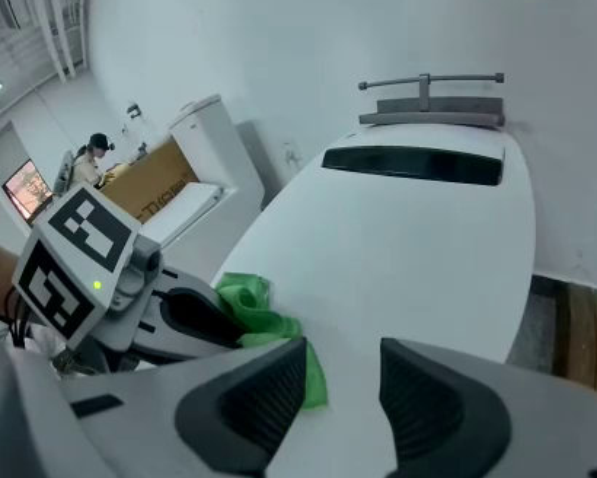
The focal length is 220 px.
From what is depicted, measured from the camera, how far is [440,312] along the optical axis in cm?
16.6

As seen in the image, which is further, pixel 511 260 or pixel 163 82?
pixel 163 82

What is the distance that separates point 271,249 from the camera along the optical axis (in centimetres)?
32.7

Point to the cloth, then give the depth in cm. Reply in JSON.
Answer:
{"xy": [252, 303], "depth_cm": 22.6}

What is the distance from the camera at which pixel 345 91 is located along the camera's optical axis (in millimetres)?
503

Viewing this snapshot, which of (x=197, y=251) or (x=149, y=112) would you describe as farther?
(x=149, y=112)

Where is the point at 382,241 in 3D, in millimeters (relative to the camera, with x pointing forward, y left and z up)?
(241, -96, -3)

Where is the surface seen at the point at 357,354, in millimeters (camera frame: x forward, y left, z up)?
(182, -50, -106)

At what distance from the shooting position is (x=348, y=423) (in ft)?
0.49

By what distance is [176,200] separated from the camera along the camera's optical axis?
961 millimetres

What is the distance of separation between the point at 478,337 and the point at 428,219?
0.14 meters

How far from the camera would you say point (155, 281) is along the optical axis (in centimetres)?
18.6

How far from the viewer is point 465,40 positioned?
0.812 feet

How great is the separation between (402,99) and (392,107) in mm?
31

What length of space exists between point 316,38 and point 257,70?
27.7 cm

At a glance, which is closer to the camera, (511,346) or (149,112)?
(511,346)

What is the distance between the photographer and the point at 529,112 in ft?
0.80

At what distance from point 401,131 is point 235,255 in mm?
367
